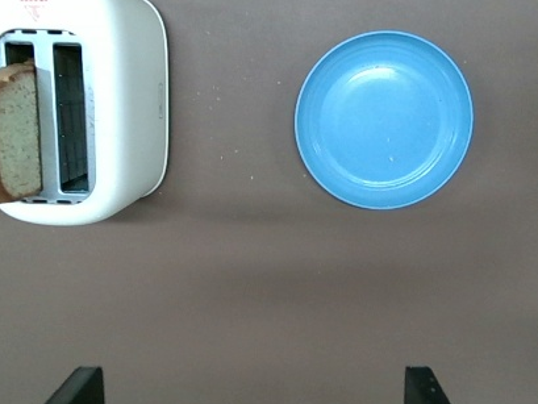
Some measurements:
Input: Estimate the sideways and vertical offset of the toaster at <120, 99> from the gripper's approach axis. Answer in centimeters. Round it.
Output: Go 14 centimeters left and 11 centimeters up.
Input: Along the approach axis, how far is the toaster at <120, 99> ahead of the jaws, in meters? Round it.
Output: 0.29 meters in the pointing direction.
